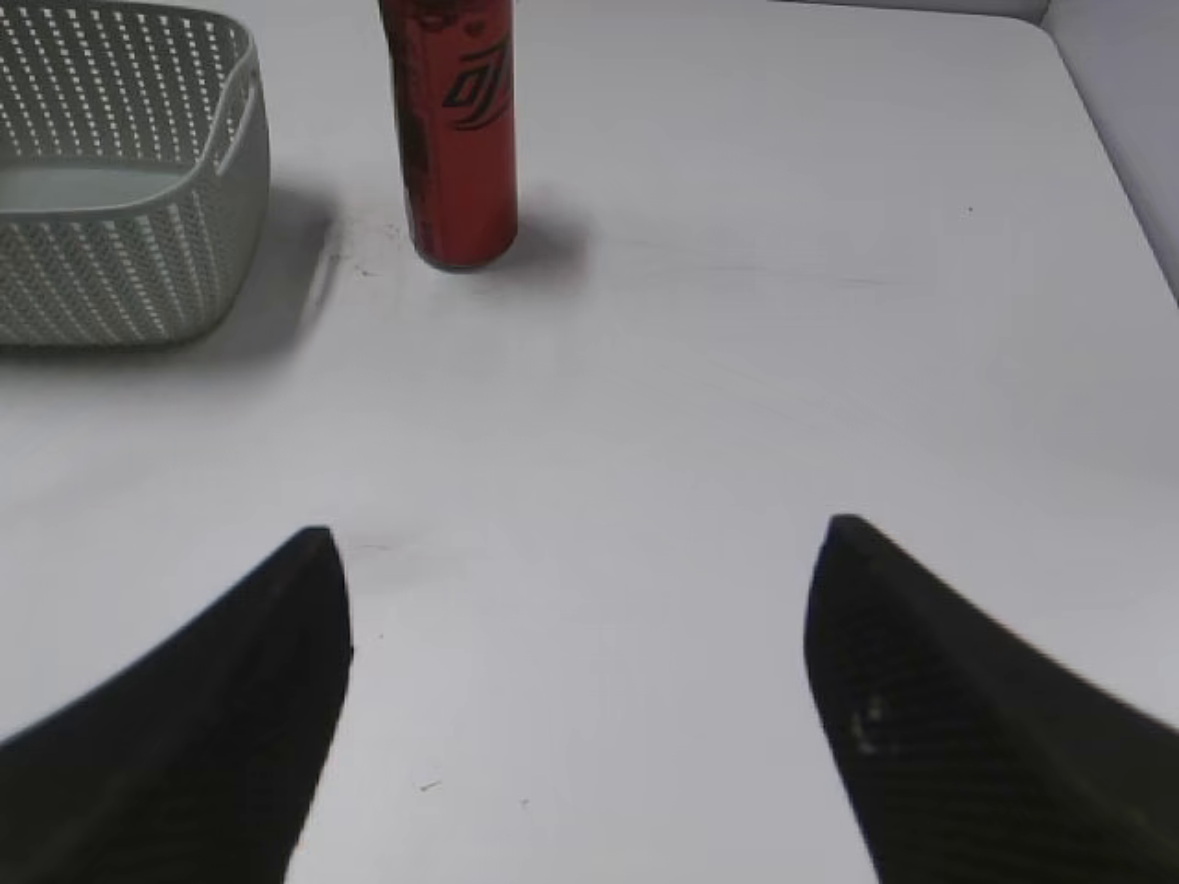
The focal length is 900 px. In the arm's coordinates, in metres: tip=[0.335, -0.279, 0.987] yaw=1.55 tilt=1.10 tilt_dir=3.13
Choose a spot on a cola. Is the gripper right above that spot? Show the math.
Cola: at (448, 127)
Going straight down, the gripper lands: below the picture
Error right in the picture ≈ -0.056 m
Error up in the picture ≈ 0.283 m
Picture right, in the arm's axes = (cos(yaw), sin(yaw)) = (cos(1.55), sin(1.55)) = (0.021, 1.000)
Picture up, in the arm's axes = (-sin(yaw), cos(yaw)) = (-1.000, 0.021)
Move = error right * picture right + error up * picture up = -0.056 * (0.021, 1.000) + 0.283 * (-1.000, 0.021) = (-0.284, -0.050) m
Target = tip + move = (0.335, -0.279) + (-0.284, -0.050) = (0.051, -0.329) m
Distance to move = sqrt((-0.284)^2 + (-0.050)^2) = 0.288 m
Lined up (within 0.02 m)? 0.288 >= 0.02, so no
